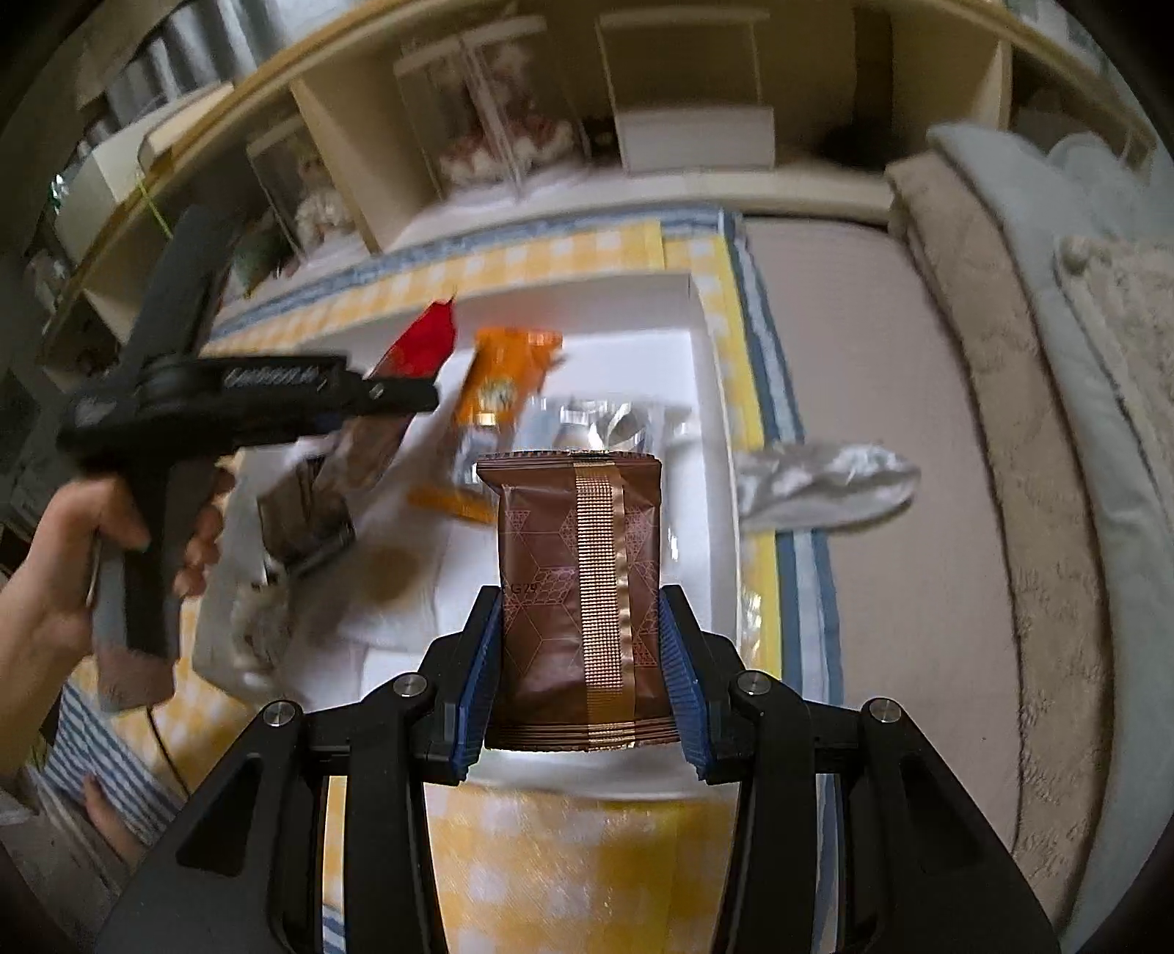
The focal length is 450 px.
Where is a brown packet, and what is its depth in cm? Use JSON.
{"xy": [577, 518], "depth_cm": 9.1}
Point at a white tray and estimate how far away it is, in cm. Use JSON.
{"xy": [633, 332], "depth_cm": 28.7}
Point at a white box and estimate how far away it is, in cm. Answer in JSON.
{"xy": [679, 137], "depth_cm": 36.4}
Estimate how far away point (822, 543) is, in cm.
21.4
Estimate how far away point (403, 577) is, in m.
0.240
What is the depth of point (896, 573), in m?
0.199
